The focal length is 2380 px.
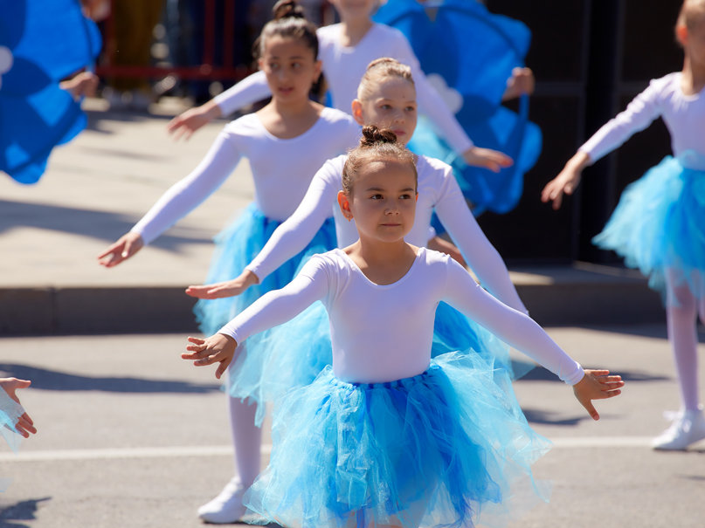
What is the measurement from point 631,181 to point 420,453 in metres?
11.3

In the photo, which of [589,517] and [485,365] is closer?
[485,365]

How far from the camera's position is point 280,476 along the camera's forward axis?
22.4ft

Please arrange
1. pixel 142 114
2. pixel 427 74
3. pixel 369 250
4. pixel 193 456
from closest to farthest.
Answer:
pixel 369 250, pixel 193 456, pixel 427 74, pixel 142 114

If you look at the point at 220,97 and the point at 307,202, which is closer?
the point at 307,202

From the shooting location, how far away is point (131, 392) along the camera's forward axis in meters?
12.5

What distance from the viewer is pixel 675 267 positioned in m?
11.3

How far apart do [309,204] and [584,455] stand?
332cm

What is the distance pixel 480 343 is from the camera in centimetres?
809

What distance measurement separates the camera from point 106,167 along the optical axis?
24015mm

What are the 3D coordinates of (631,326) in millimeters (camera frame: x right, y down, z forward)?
(1943, 439, 16567)

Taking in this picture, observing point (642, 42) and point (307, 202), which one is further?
point (642, 42)

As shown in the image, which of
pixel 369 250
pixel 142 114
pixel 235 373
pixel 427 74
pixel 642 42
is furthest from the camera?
pixel 142 114

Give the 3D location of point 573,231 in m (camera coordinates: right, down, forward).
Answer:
(1.66, -0.24, 17.85)

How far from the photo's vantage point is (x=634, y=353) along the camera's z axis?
48.6 ft

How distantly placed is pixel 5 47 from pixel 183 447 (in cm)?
259

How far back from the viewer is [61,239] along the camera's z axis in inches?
701

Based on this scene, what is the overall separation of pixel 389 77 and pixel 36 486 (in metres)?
2.63

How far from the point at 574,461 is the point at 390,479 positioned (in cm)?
425

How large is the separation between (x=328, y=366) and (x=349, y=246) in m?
0.43

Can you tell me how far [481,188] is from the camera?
47.2 ft

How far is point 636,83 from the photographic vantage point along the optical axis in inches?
694

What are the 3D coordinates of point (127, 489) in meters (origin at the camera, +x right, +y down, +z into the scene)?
(-0.92, 0.92, 9.74)
